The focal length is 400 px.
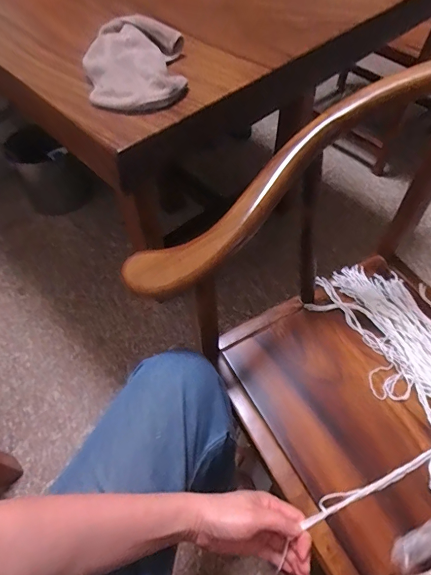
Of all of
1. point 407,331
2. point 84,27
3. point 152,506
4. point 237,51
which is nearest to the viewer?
point 152,506

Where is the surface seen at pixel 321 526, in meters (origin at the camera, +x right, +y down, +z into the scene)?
(0.136, 0.306, 0.514)

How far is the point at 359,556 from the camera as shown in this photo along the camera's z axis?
0.496 metres

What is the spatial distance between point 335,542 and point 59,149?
1.667 metres

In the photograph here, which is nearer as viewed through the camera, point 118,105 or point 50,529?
point 50,529

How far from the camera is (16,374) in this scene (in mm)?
1190

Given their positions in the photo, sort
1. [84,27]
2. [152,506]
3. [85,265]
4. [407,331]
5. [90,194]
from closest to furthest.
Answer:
[152,506] → [407,331] → [84,27] → [85,265] → [90,194]

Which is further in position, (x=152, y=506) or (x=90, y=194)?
(x=90, y=194)

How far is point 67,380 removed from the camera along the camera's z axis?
1.148m

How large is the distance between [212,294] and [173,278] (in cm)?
7.3

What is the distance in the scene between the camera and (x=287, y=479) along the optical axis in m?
0.547

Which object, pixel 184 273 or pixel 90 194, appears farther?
pixel 90 194

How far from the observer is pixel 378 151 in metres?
1.551

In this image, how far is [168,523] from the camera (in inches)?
16.01

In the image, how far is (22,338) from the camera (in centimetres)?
126.7

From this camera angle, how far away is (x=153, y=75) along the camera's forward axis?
0.468 meters

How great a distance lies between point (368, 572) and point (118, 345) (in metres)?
0.947

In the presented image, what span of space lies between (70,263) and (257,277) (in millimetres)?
688

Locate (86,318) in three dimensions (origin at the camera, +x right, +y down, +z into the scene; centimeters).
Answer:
(-42.9, 10.2, 133.7)

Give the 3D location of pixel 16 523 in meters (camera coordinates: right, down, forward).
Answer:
(-0.172, 0.203, 0.347)

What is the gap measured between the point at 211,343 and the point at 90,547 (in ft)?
1.025

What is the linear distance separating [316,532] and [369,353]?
278 mm

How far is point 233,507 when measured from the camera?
0.419 meters
